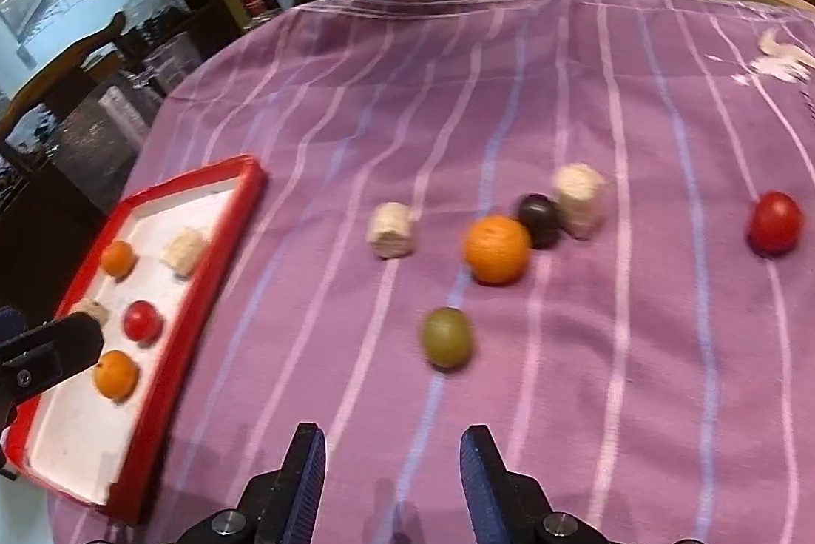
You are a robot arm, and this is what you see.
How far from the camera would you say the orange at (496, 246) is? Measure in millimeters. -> about 214 mm
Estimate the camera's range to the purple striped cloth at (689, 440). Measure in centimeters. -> about 15.2 cm
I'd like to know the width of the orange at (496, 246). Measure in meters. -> about 0.033 m
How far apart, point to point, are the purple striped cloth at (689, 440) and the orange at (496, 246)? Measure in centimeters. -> about 12.7 cm
